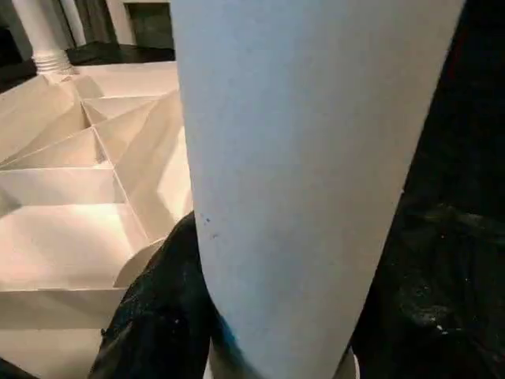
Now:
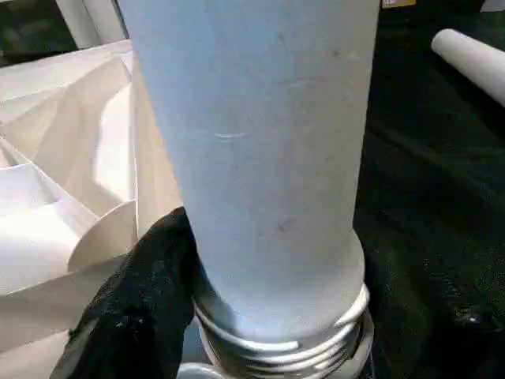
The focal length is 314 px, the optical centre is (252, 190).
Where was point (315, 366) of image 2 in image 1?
out of view
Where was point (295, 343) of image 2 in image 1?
out of view
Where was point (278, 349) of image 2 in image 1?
out of view
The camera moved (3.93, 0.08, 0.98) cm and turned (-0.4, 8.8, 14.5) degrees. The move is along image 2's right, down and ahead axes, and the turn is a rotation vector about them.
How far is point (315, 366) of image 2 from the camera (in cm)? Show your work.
Same point in image 1: out of view, so can't triangulate
Estimated depth ≈ 7.8 cm
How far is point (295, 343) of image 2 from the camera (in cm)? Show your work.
Same point in image 1: out of view, so can't triangulate
Estimated depth ≈ 7.6 cm
